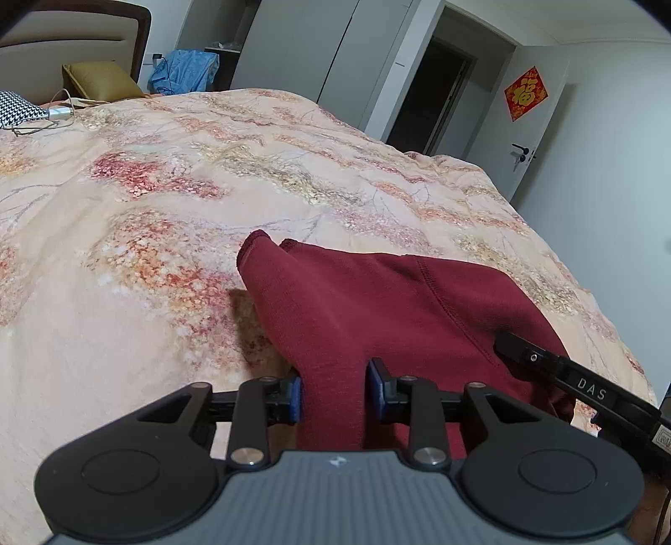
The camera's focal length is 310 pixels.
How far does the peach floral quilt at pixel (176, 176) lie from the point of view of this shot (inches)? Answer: 14.6
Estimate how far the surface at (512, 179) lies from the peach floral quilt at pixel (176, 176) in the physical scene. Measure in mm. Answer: 2321
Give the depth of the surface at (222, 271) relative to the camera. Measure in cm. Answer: 26.2
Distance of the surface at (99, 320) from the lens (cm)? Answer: 16.2
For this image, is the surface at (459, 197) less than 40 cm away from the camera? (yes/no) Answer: No
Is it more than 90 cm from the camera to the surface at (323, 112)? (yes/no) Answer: Yes
